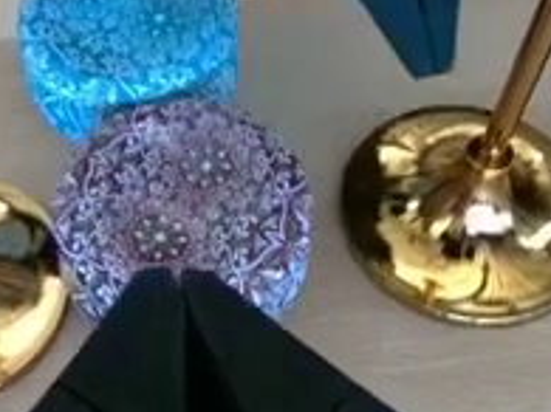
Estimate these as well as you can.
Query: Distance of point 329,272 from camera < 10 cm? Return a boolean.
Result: False
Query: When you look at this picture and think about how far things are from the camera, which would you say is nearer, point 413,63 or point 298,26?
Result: Point 413,63 is in front.
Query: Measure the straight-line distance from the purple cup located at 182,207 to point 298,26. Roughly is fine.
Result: It's about 10 cm.
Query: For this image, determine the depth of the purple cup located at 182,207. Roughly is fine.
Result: It's about 22 cm away.
